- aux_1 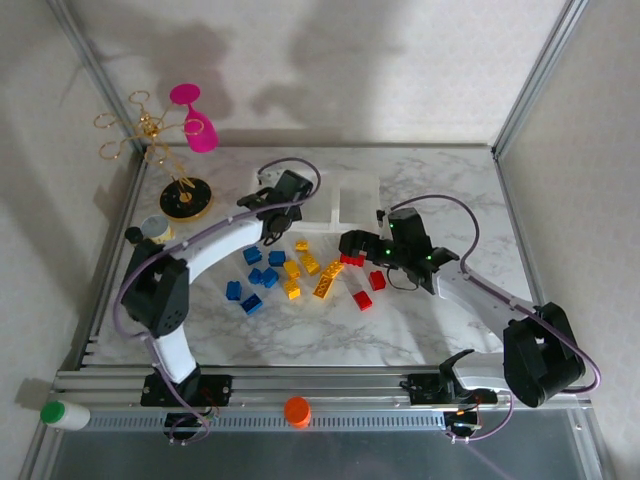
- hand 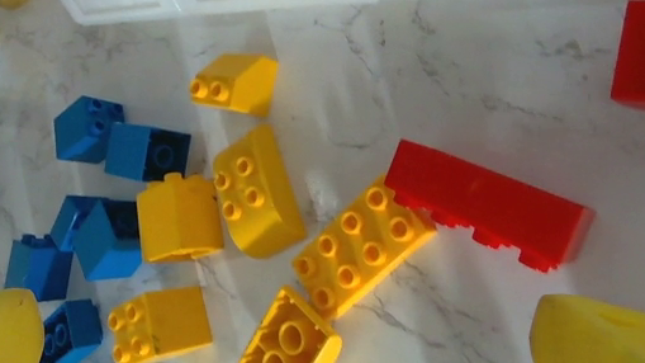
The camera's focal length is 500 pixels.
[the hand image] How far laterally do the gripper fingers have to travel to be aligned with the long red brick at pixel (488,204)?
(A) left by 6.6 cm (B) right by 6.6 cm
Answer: (B)
